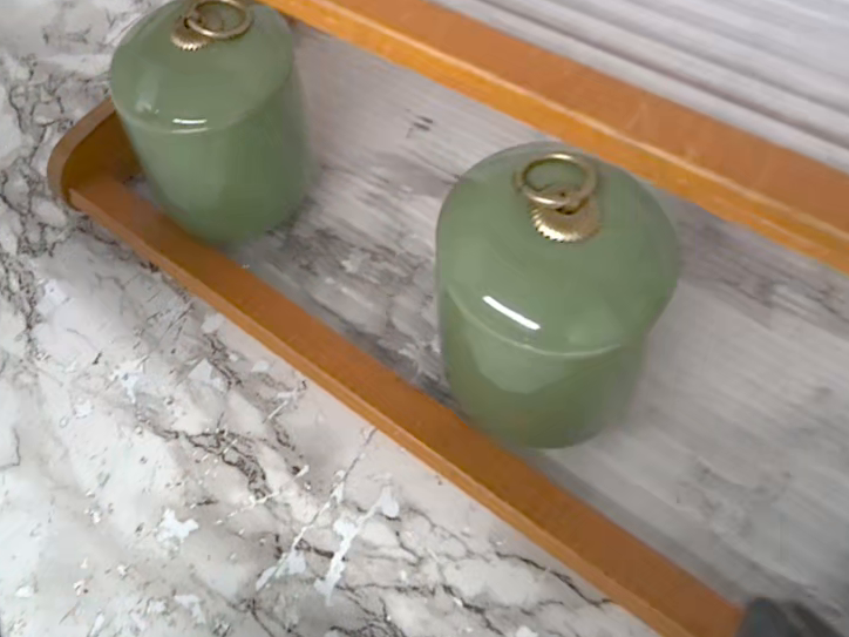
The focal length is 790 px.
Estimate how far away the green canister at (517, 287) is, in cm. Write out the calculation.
Real size ≈ 6.4 cm
Edges: (436, 253), (644, 340)
Apparent size = √((644 − 436)² + (340 − 253)²) = 225 px
Depth = focal length × real size ÷ apparent size = 790 × 6.4 ÷ 225 = 22.5 cm
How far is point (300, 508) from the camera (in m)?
0.30
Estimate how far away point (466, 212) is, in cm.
24.9
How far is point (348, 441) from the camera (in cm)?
31.1
